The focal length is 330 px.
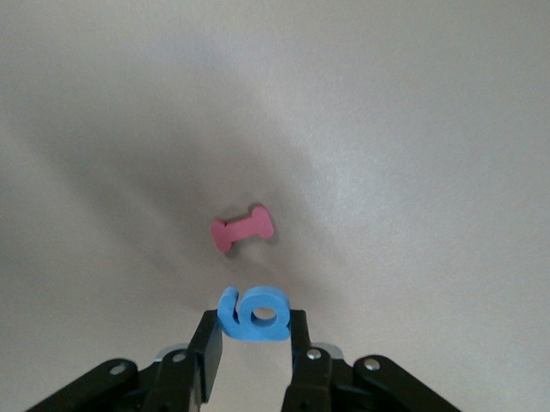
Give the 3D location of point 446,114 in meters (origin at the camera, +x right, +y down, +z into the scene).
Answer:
(0.088, -0.048, 0.172)

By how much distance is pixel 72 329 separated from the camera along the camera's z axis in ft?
0.596

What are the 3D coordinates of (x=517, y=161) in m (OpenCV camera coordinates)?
(0.128, -0.024, 0.175)

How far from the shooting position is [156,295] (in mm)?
180

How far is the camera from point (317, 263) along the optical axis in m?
0.180

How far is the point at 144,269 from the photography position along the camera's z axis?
0.178 meters

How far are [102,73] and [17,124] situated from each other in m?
0.051

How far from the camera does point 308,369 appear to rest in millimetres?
108

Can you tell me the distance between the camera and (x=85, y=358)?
184mm

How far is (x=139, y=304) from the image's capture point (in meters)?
0.180

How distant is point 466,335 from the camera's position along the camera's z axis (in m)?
0.187

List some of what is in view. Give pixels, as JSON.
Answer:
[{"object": "blue letter", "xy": [255, 315]}]

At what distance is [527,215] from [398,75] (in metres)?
0.104

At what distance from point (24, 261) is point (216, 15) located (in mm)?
163

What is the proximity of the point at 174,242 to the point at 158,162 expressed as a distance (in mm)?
43
